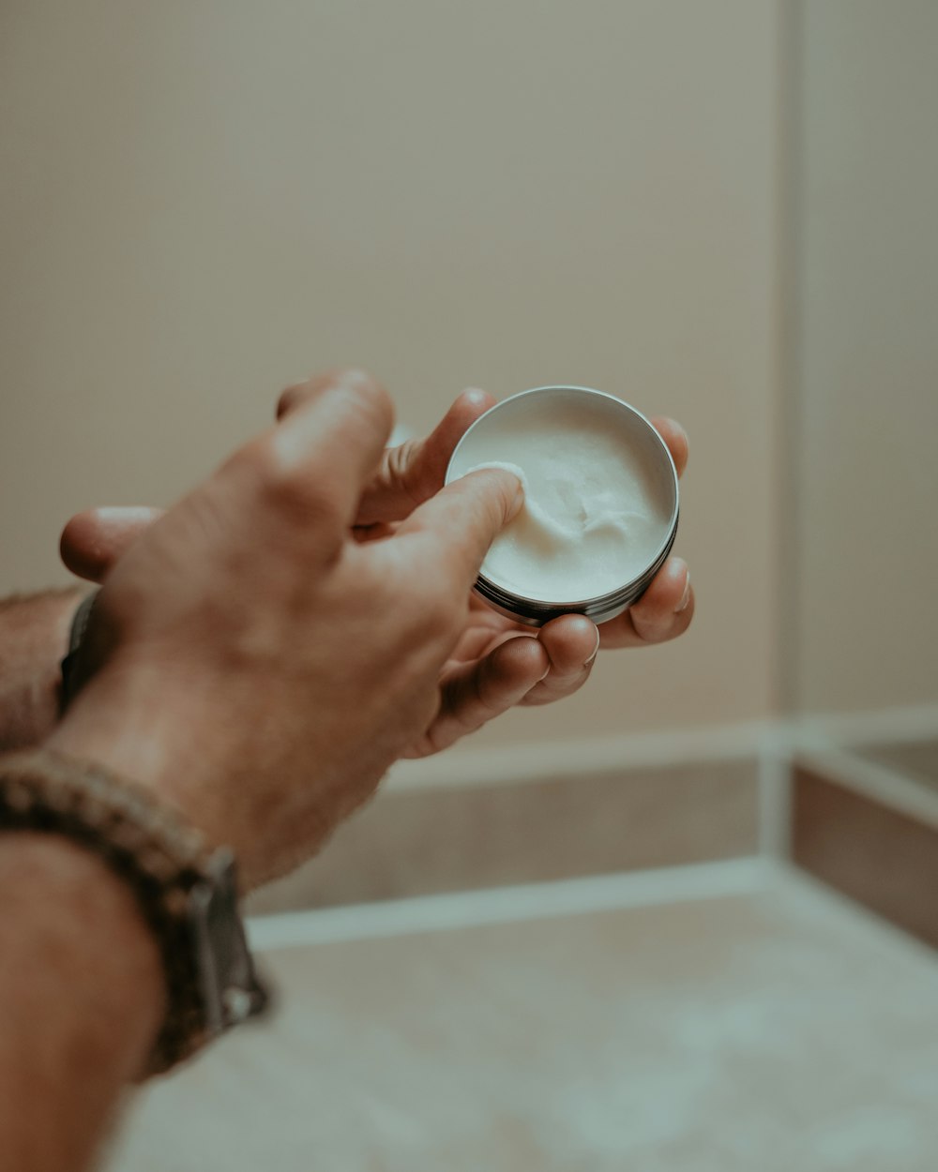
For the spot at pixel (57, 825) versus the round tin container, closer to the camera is the spot at pixel (57, 825).
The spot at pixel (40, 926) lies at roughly 0.325 m from the camera.
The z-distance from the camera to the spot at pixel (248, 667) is 0.360 m.
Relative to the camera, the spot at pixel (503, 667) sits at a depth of 0.477 m.
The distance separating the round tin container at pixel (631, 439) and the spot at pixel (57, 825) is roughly 0.214 m.
